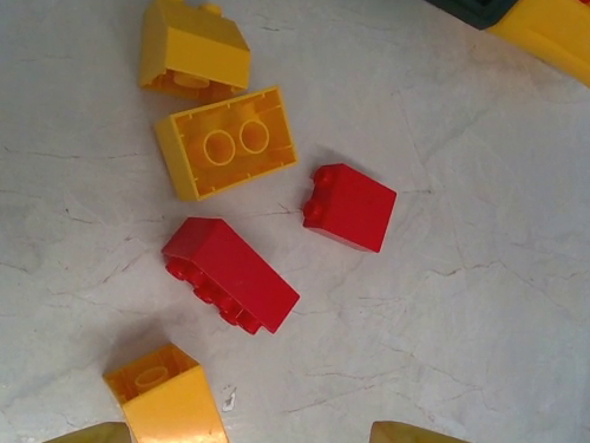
Quick question, how long is the yellow brick at pixel (222, 145)? Measure in cm.
It's about 5 cm long.
Please work out how wide the yellow brick at pixel (222, 145) is. Measure in cm.
roughly 3 cm
How far is the yellow lego at pixel (162, 391) from where the picture was taken? Measure in cm.
It's roughly 16 cm from the lens.
